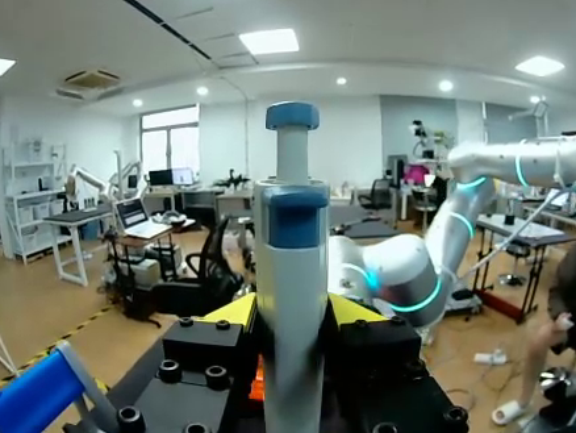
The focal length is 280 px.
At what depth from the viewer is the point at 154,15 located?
178.7 centimetres

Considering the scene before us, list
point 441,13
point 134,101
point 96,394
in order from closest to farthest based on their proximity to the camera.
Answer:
1. point 96,394
2. point 441,13
3. point 134,101

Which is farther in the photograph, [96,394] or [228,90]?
[228,90]

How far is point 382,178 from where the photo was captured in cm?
484.6

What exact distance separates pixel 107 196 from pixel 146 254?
784 millimetres

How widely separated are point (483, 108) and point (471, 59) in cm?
241.9

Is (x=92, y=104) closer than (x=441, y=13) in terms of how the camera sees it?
No

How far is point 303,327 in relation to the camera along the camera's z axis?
0.082 m

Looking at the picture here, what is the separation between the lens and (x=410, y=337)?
0.220 ft

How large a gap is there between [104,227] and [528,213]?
629.3 cm

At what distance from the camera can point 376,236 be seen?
180.3 centimetres

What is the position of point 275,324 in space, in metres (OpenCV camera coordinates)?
(-0.004, 0.034, 0.083)

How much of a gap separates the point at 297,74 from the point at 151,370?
13.546 ft

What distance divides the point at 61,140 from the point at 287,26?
4.190 metres

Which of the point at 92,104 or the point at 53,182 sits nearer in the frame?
the point at 53,182

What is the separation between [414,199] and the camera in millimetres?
4184

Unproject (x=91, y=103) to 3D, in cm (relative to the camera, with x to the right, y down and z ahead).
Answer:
(-347.9, -189.4, 371.7)

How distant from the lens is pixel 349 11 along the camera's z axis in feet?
6.580

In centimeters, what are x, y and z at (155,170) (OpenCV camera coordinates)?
(-278.5, -92.3, 536.8)

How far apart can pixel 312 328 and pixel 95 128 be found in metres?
6.071

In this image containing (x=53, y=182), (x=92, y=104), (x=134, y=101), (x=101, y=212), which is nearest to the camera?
(x=101, y=212)

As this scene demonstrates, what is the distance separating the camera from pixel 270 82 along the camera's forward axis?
13.540 ft

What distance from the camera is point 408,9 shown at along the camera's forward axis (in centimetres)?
184.1
